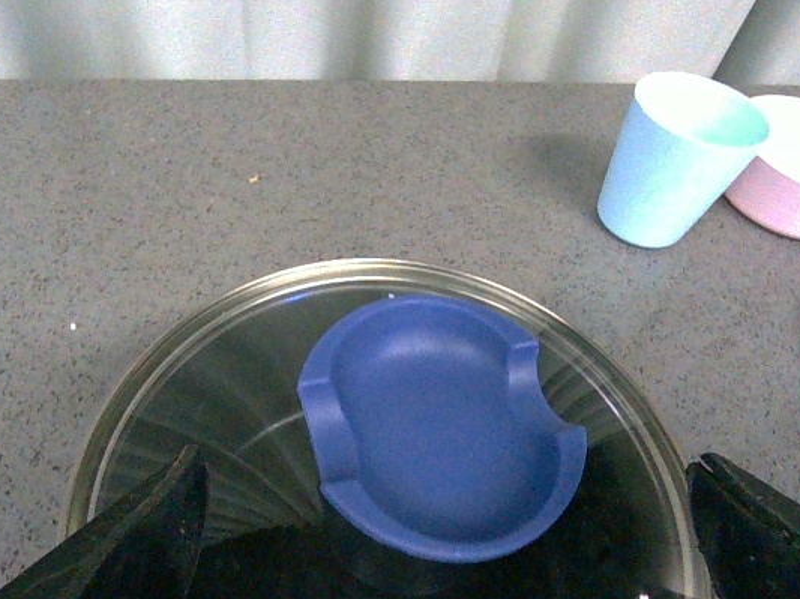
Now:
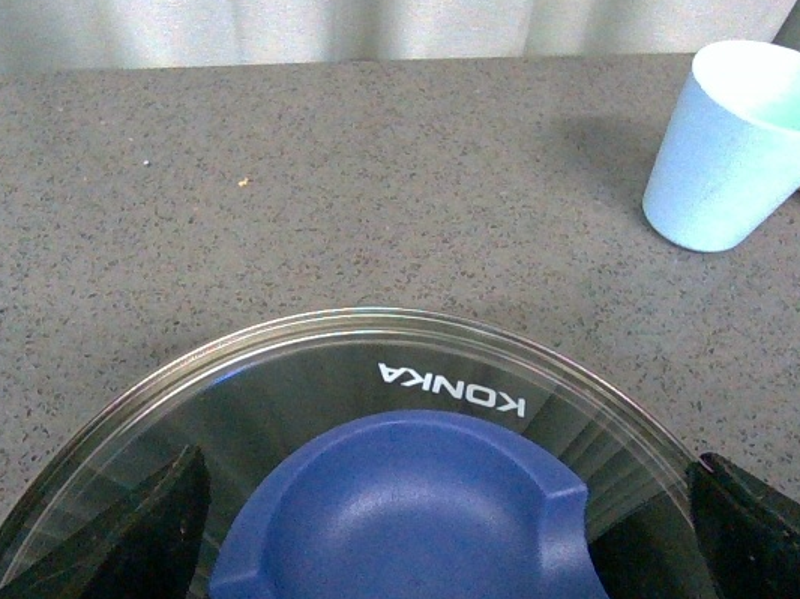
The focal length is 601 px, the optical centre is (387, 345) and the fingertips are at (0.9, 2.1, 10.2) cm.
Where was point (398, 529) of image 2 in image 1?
[414, 367]
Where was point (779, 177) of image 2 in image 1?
[706, 185]
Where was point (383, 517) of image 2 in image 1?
[402, 360]
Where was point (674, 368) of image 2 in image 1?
[621, 339]
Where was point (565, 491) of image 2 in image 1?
[525, 344]
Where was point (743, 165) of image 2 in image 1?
[677, 174]
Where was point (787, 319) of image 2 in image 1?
[715, 303]
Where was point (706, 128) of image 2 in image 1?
[646, 143]
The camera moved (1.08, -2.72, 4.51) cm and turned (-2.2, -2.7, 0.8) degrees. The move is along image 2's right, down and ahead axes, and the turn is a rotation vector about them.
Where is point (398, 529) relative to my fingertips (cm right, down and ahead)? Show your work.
Same point in image 1: (414, 367)
Lens distortion: small
Corrected for the turn = (414, 367) rotated by (2.2, 2.7, -0.8) degrees = (443, 343)
Parallax in y = 343 - 529 = -186 px
Pixels from centre = 343 - 345 = -2 px
Depth = (focal length × move down - pixels from centre × move ahead) / parallax = (601 × (-2.72) - (-2) × 4.51) / (-186) = (-1634.72 - (-9.02)) / (-186) = -1625.7 / (-186) = 8.7 cm
Right of the camera = (x - centre x) × depth / focal length = (398 - 387) × 8.7 / 601 = 0.2 cm
Down from the camera = (y - centre y) × depth / focal length = (529 - 345) × 8.7 / 601 = 2.7 cm
From the fingertips = (right, down, depth) - fingertips = (0.2, 2.7, 8.7) - (0.9, 2.1, 10.2) = (-0.7, 0.6, -1.5) cm
Would the fingertips close on that exact spot? yes
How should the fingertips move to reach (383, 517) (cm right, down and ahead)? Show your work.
Same point in image 1: (402, 360)
Lens distortion: small
Corrected for the turn = (402, 360) rotated by (2.2, 2.7, -0.8) degrees = (430, 337)
Parallax in y = 337 - 517 = -180 px
Pixels from centre = 337 - 345 = -8 px
Depth = (focal length × move down - pixels from centre × move ahead) / parallax = (601 × (-2.72) - (-8) × 4.51) / (-180) = (-1634.72 - (-36.08)) / (-180) = -1598.64 / (-180) = 8.9 cm
Right of the camera = (x - centre x) × depth / focal length = (383 - 387) × 8.9 / 601 = -0.1 cm
Down from the camera = (y - centre y) × depth / focal length = (517 - 345) × 8.9 / 601 = 2.5 cm
From the fingertips = (right, down, depth) - fingertips = (-0.1, 2.5, 8.9) - (0.9, 2.1, 10.2) = (-1.0, 0.4, -1.3) cm
Would the fingertips close on that exact spot? yes
